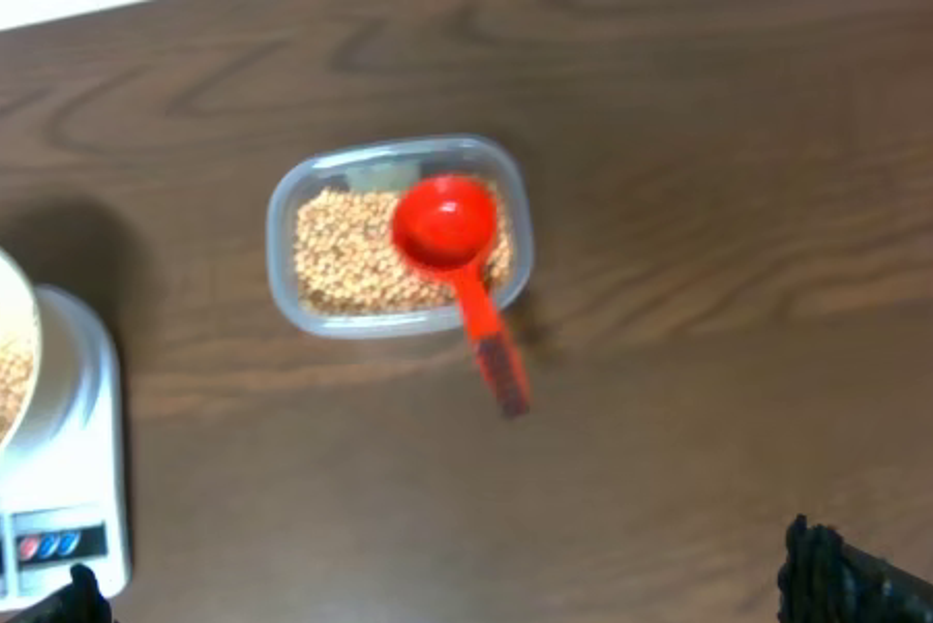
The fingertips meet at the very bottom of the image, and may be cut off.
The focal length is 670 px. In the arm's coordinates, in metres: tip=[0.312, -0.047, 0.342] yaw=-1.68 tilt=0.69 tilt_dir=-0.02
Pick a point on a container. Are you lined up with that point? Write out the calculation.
Container: pixel (381, 166)
Going straight down, the gripper lands at: (469, 559)
Error right in the image ≈ -0.051 m
Error up in the image ≈ 0.243 m
Image right, in the arm's axes = (cos(yaw), sin(yaw)) = (cos(-1.68), sin(-1.68)) = (-0.109, -0.994)
Image up, in the arm's axes = (-sin(yaw), cos(yaw)) = (0.994, -0.109)
Move = error right * image right + error up * image up = -0.051 * (-0.109, -0.994) + 0.243 * (0.994, -0.109) = (0.247, 0.024) m
New position = tip + move = (0.312, -0.047) + (0.247, 0.024) = (0.559, -0.023) m
Distance to move = sqrt(0.247^2 + 0.024^2) = 0.248 m
Lined up (within 0.02 m)? 0.248 >= 0.02, so no
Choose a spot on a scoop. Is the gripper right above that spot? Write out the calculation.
Scoop: pixel (445, 218)
Going straight down, the gripper lands at: (469, 559)
Error right in the image ≈ -0.011 m
Error up in the image ≈ 0.207 m
Image right, in the arm's axes = (cos(yaw), sin(yaw)) = (cos(-1.68), sin(-1.68)) = (-0.109, -0.994)
Image up, in the arm's axes = (-sin(yaw), cos(yaw)) = (0.994, -0.109)
Move = error right * image right + error up * image up = -0.011 * (-0.109, -0.994) + 0.207 * (0.994, -0.109) = (0.207, -0.012) m
New position = tip + move = (0.312, -0.047) + (0.207, -0.012) = (0.519, -0.059) m
Distance to move = sqrt(0.207^2 + (-0.012)^2) = 0.207 m
Lined up (within 0.02 m)? 0.207 >= 0.02, so no
